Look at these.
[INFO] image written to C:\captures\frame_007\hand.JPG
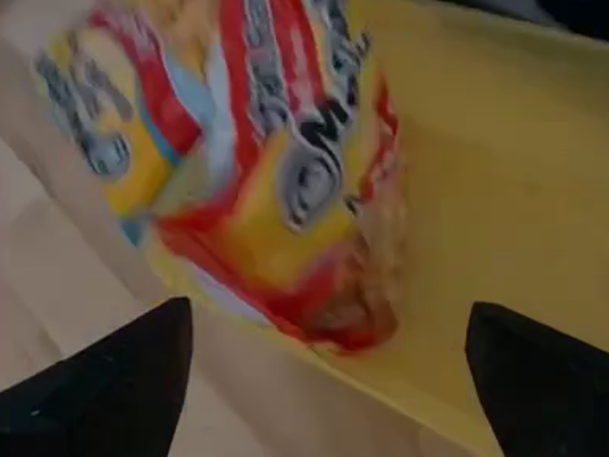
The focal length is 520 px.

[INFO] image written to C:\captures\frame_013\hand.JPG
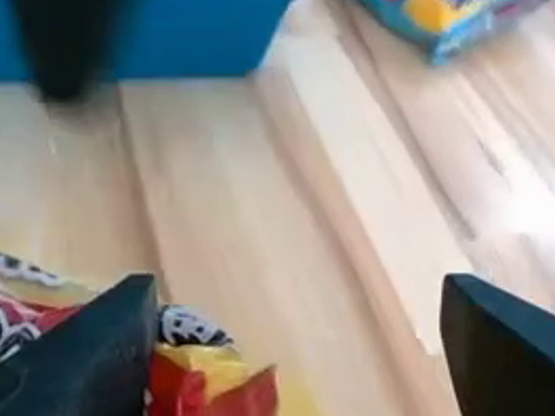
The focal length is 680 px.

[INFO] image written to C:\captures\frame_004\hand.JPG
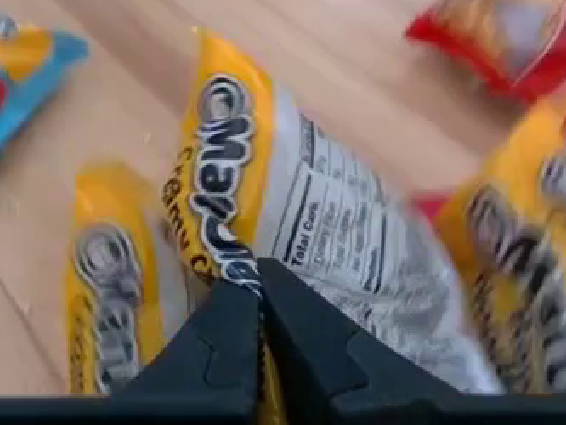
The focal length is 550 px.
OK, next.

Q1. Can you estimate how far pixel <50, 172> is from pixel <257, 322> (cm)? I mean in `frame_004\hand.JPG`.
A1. 20.5

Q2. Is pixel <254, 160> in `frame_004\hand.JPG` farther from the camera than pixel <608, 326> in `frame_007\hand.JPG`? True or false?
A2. False

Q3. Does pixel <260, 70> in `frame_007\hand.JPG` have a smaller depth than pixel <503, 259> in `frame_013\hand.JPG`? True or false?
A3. True

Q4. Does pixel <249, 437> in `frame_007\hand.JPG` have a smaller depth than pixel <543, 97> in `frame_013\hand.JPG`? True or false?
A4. True

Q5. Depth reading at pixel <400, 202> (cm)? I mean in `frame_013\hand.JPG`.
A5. 31.9

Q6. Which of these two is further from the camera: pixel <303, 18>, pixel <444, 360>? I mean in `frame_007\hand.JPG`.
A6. pixel <444, 360>

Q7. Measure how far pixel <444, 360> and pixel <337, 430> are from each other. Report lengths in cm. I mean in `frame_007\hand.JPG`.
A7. 4.9

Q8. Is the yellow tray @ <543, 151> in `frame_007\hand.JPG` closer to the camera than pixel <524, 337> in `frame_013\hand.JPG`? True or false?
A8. False

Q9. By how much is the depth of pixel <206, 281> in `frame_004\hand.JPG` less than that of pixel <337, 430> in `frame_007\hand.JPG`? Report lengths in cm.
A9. 9.7

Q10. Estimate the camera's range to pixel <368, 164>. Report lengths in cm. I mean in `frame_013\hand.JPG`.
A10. 33.2

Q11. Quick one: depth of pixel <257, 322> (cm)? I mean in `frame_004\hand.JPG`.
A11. 7.9

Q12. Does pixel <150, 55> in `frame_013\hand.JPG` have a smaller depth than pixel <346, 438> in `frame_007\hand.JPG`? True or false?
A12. False

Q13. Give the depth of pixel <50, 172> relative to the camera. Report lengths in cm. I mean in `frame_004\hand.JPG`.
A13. 25.0

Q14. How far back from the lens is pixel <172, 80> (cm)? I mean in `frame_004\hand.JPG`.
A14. 28.3

